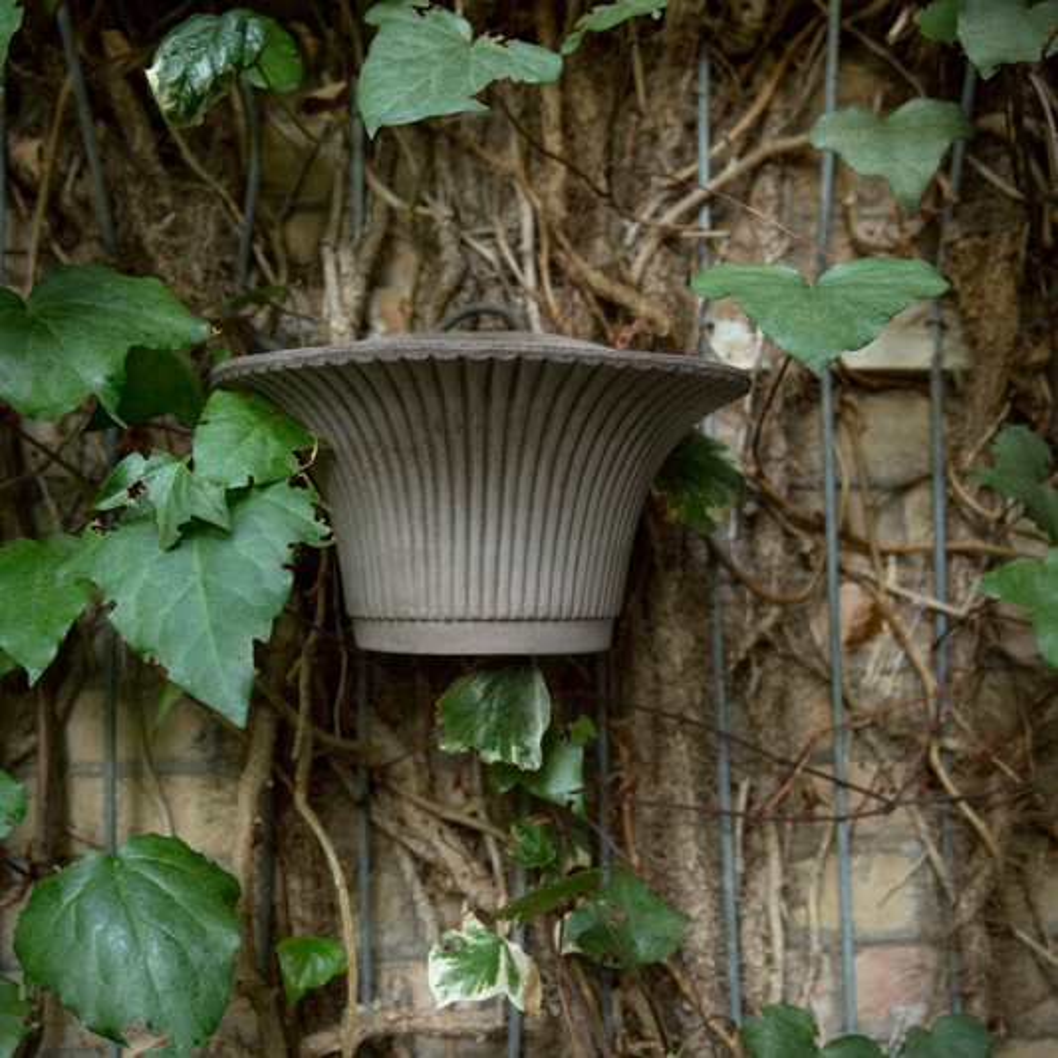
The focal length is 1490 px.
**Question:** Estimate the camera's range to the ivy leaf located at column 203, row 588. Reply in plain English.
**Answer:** About 72.9 cm from the camera.

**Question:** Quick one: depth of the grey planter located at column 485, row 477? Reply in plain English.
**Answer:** Its depth is about 76.7 cm.

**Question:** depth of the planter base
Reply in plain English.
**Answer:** The camera is 77.8 cm from the planter base.

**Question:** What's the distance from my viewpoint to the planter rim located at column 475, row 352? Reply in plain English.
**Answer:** About 70.3 cm.

